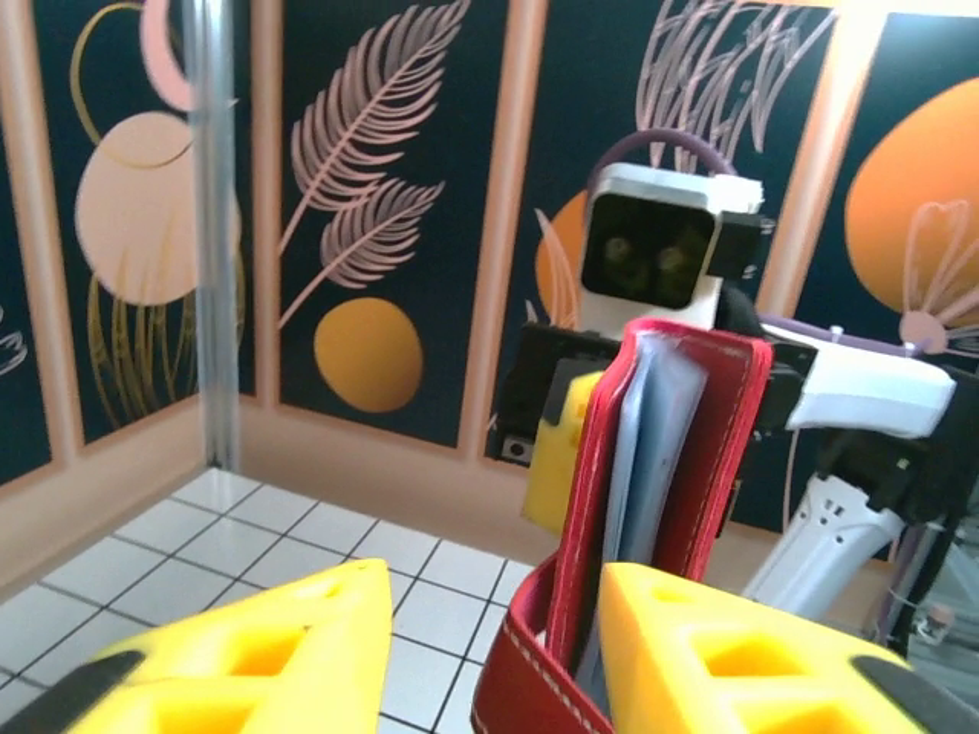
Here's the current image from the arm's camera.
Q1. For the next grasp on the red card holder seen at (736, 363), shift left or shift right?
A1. Right.

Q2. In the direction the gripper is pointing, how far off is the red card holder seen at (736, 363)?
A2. 40 mm.

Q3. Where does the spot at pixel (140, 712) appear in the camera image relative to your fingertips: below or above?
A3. Below.

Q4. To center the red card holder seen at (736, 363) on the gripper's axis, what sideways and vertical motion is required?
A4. Right 48 mm, up 20 mm.

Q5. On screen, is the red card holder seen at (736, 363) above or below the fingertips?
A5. Above.

